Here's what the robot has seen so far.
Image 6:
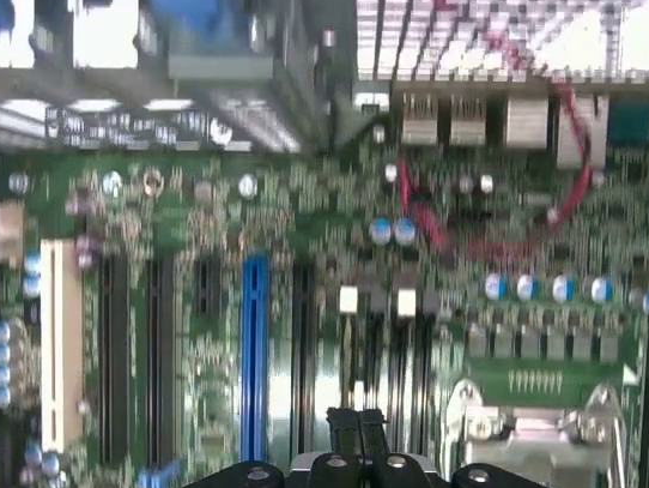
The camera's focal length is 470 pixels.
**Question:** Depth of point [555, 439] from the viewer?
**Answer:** about 186 mm

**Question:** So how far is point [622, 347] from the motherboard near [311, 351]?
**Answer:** about 127 mm

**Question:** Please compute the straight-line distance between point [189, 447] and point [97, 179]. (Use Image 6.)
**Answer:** about 123 mm

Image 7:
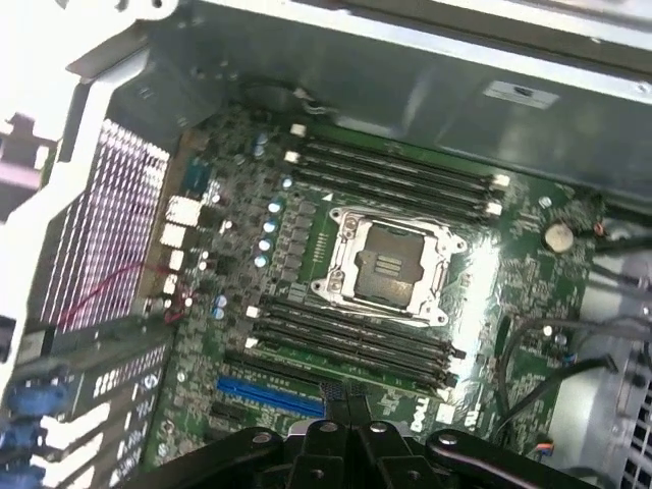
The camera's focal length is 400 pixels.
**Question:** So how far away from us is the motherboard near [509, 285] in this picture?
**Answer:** about 292 mm

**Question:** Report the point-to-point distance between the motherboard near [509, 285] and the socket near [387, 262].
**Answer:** about 91 mm

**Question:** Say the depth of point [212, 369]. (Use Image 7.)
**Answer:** about 304 mm

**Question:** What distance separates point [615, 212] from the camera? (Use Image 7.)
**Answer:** about 298 mm

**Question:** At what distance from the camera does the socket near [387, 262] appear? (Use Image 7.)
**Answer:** about 295 mm

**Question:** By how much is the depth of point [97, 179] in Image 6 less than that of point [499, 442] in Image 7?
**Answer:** 82 mm

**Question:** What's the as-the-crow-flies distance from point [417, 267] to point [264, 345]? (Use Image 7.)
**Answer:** about 127 mm

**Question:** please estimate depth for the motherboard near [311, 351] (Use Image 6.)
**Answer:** about 197 mm

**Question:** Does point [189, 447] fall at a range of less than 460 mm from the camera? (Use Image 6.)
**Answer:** yes

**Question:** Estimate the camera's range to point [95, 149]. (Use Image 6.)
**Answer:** about 197 mm

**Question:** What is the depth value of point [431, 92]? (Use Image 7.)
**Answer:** about 205 mm

